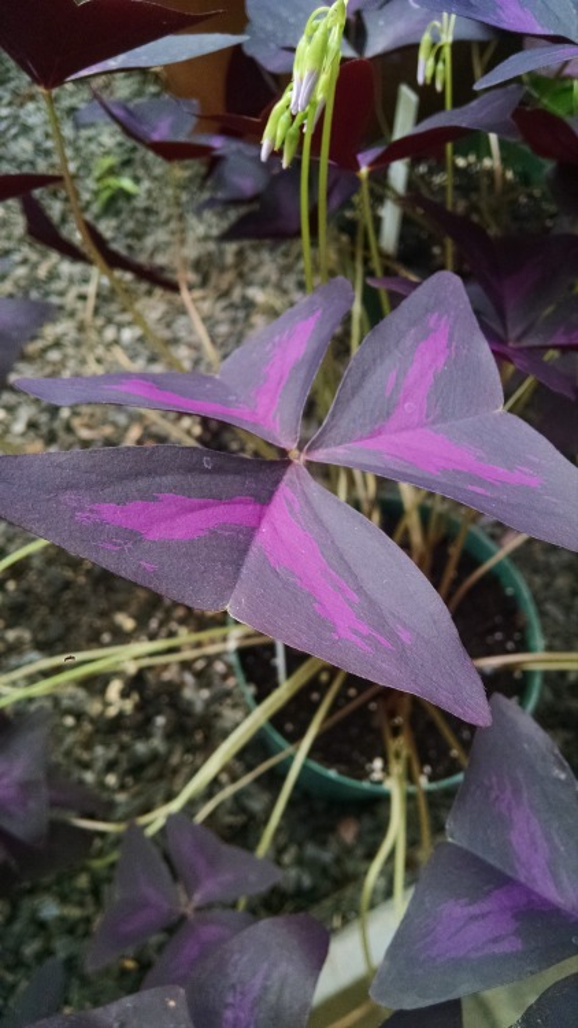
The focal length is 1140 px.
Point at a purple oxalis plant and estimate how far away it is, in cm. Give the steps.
Pixel: (173, 902)
Endpoints: (86, 961), (245, 851)
Span in the image = √((245 − 86)² + (961 − 851)²) = 193 px
Actual span ≈ 8.0 cm
Depth = focal length × actual span / span in the image = 1140 × 8.0 / 193 = 47.3 cm
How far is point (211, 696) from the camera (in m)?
0.640
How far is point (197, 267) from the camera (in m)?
0.786
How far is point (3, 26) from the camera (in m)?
0.367
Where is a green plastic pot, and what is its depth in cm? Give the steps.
Pixel: (528, 695)
Endpoints: (300, 786), (525, 583)
Span in the image = √((525 − 300)² + (786 − 583)²) = 303 px
Actual span ≈ 15.7 cm
Depth = focal length × actual span / span in the image = 1140 × 15.7 / 303 = 59.1 cm
